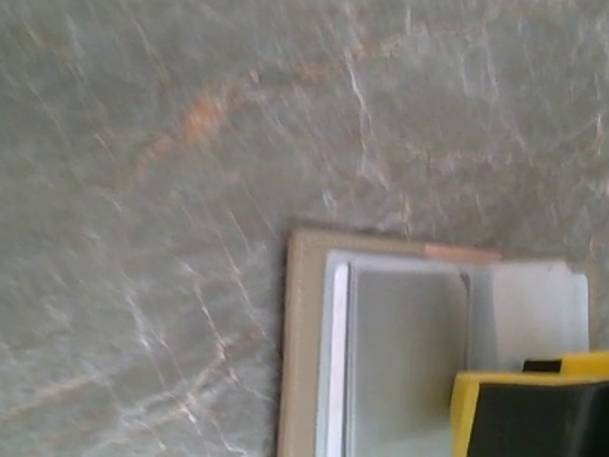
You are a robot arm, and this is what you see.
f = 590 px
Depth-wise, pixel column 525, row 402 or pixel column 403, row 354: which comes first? pixel column 525, row 402
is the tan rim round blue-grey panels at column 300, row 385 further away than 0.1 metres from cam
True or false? True
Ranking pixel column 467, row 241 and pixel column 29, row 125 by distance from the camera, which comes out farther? pixel column 467, row 241
